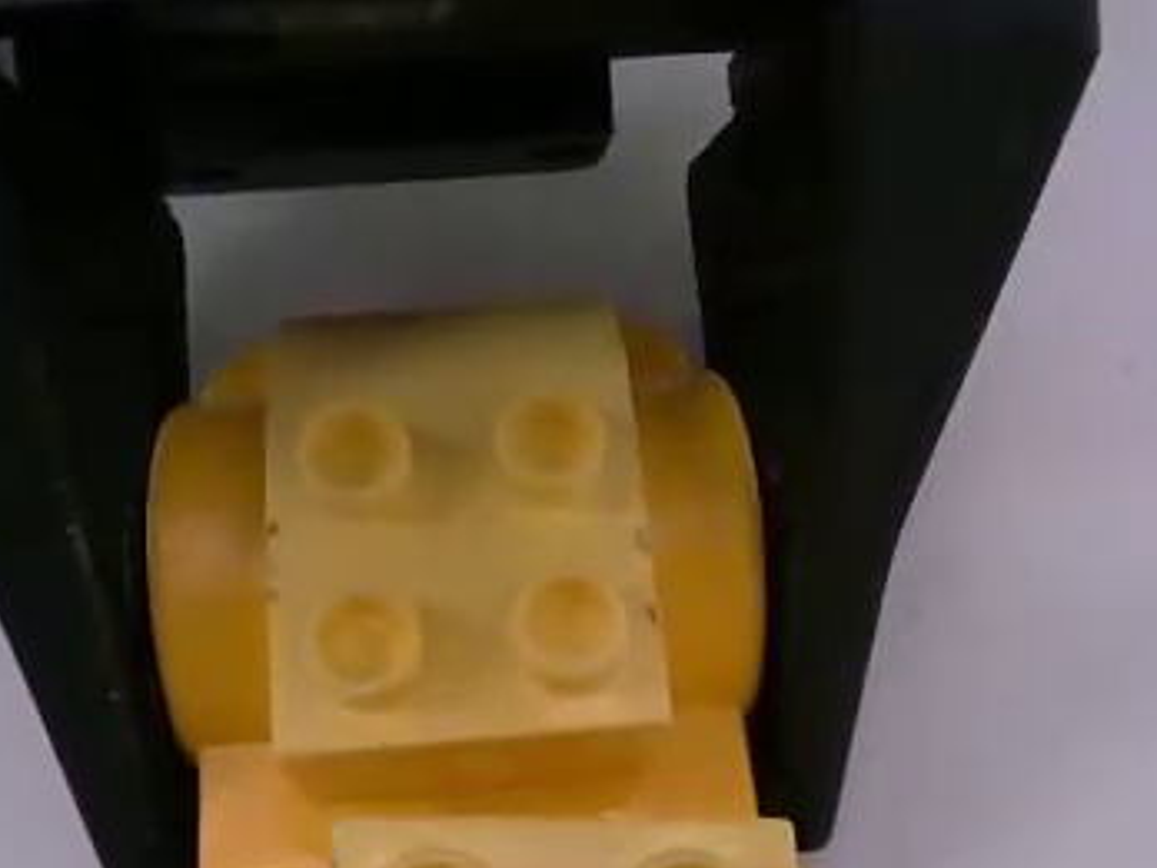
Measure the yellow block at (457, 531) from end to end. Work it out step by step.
True size ≈ 3.1 cm
Edges: (268, 547), (646, 517)
Size in the image = sqrt((646 - 268)^2 + (547 - 517)^2) = 379 px
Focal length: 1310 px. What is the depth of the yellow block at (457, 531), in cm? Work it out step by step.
Distance = focal length * true size / size in the image = 1310 * 3.1 / 379 = 10.7 cm
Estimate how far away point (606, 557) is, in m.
0.108
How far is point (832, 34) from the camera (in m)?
0.093
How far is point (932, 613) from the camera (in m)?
0.149
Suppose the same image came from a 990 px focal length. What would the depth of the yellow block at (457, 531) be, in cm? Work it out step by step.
Distance = focal length * true size / size in the image = 990 * 3.1 / 379 = 8.1 cm
